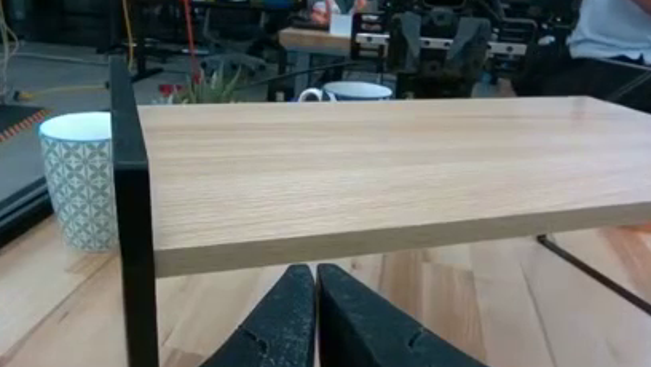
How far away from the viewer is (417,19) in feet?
1.79

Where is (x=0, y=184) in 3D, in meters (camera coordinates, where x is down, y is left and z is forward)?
(0.002, 1.512, 2.243)

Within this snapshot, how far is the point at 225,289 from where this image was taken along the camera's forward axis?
413 millimetres

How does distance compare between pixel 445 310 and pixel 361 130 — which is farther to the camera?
pixel 445 310

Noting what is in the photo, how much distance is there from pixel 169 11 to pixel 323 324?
167.03 inches

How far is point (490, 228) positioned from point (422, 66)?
340 millimetres

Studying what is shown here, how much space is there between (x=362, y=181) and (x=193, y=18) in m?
3.92

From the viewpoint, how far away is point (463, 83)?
52.8 centimetres

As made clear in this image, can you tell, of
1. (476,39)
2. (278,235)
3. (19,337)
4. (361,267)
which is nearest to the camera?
(278,235)

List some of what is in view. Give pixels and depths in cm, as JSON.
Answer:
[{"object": "white patterned mug", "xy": [78, 179], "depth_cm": 41.3}]

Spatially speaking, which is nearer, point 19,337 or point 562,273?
point 19,337

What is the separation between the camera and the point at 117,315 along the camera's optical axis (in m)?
0.36

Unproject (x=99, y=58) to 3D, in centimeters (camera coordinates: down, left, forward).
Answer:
(-110.0, 197.9, 435.2)

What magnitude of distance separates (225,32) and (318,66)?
2.02 meters

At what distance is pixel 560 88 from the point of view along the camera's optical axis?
2283 millimetres

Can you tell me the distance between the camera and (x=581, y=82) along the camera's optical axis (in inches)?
87.60

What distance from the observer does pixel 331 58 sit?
2092 millimetres

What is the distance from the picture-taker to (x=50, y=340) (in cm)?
32.7
